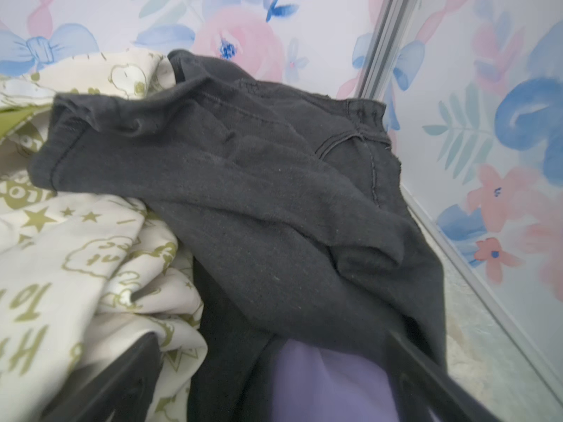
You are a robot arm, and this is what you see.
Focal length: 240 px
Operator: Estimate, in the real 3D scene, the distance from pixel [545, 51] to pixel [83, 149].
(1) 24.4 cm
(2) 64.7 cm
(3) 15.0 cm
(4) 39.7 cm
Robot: (4)
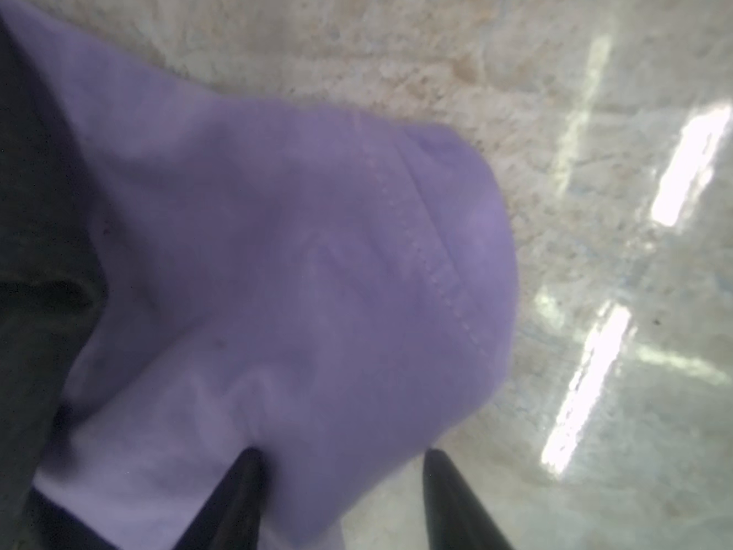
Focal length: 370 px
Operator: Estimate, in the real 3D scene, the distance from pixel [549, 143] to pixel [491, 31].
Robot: 2.5 cm
